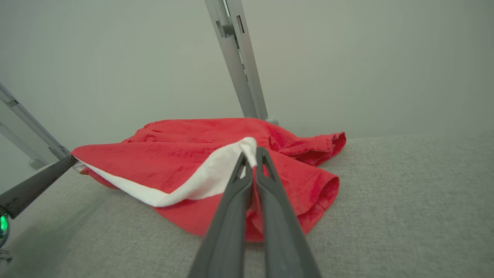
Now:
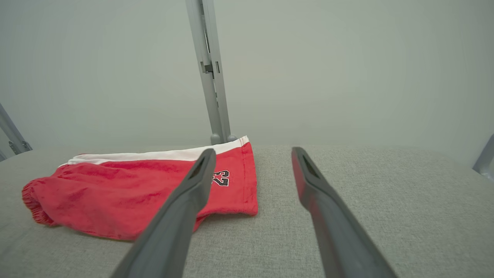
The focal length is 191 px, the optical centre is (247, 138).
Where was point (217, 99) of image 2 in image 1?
[244, 71]
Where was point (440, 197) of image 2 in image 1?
out of view
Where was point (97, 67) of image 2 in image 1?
[101, 53]
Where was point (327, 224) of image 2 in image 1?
on the gripper
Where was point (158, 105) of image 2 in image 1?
[175, 88]
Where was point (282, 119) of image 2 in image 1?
[339, 89]
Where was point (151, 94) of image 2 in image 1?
[164, 76]
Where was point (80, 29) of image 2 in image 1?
[71, 8]
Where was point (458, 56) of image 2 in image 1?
out of view
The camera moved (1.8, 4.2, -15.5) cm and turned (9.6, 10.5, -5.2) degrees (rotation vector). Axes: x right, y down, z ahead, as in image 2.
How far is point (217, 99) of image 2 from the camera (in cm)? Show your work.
In image 1: (244, 71)
Lens distortion: small
Without the rotation = (244, 71) rotated by (-9.6, -10.5, 5.2) degrees = (214, 103)
Shift in y = 103 - 99 = 4 px, too small to triangulate
Depth ≈ 66.7 cm
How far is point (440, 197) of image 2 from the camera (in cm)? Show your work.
In image 1: out of view, so can't triangulate
Depth ≈ 24.1 cm
